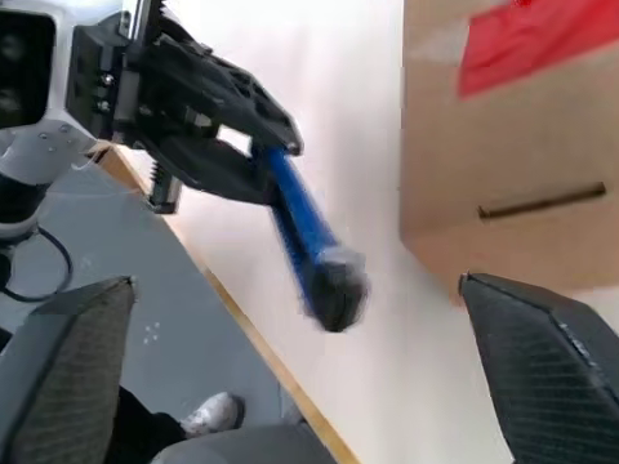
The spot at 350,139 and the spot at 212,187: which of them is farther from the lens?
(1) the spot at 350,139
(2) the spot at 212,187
(1)
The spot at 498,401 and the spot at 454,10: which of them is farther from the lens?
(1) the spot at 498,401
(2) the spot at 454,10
(2)
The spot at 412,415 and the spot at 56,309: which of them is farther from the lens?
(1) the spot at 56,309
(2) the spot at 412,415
(2)
